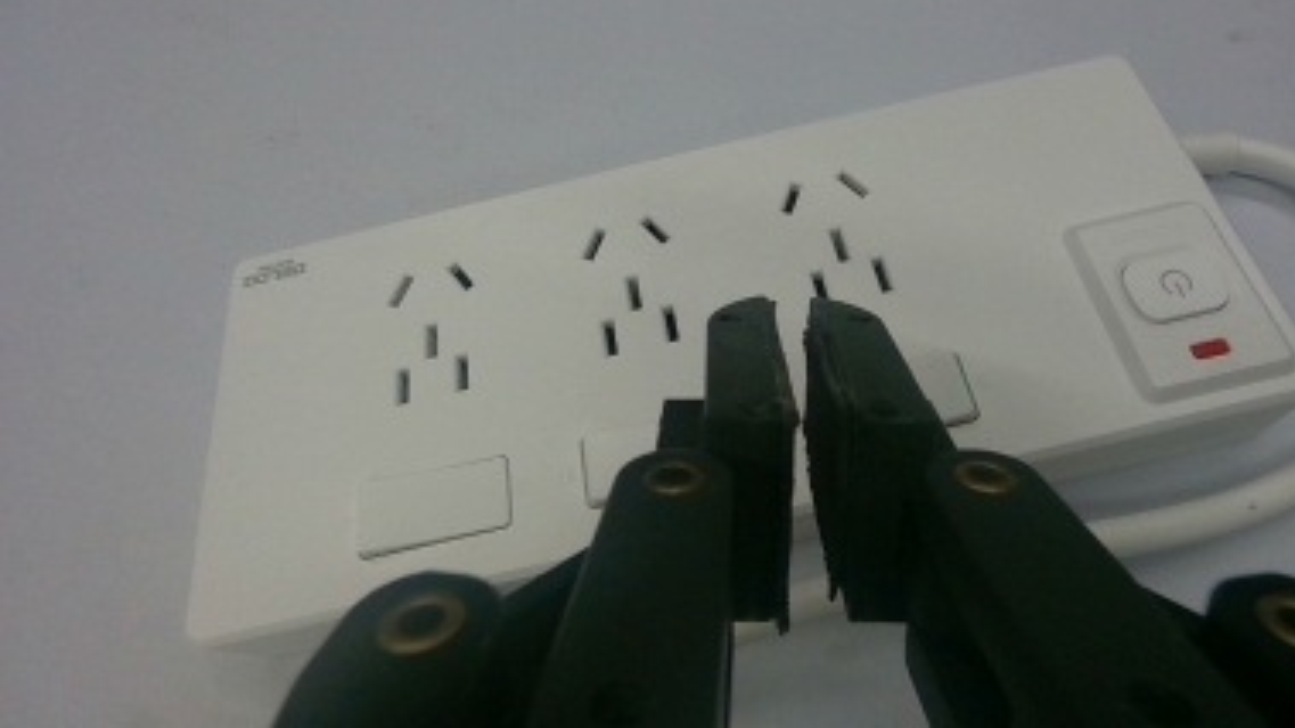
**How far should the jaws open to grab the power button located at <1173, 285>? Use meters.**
Approximately 0.018 meters.

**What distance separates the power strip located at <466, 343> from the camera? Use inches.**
Approximately 6.1 inches.

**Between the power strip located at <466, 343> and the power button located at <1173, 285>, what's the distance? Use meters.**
Approximately 0.140 meters.

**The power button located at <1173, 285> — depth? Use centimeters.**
Approximately 14.0 centimeters.

